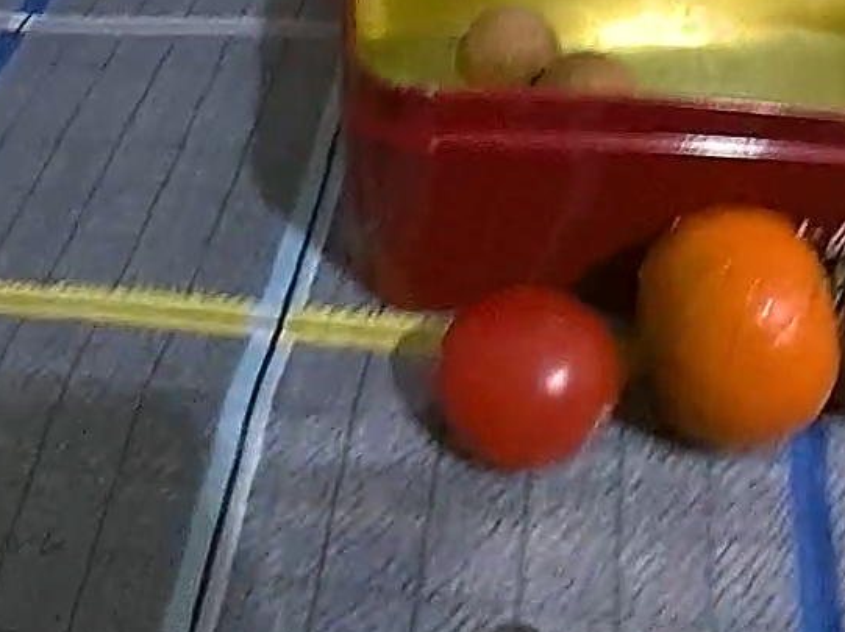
(1) will need to grip the red fruit located at (533, 364), how wide is it
A rough figure will do. Tell me briefly.
Solution: 31 millimeters, roughly.
(2) What's the z-distance of the red fruit located at (533, 364) from the camera? A rough figure will do. Tell me briefly.
Solution: 151 millimeters from the camera.
(3) What's the camera's distance to the orange fruit located at (741, 330)? A rough figure will do. Tell me briefly.
Solution: Somewhere near 144 millimeters.
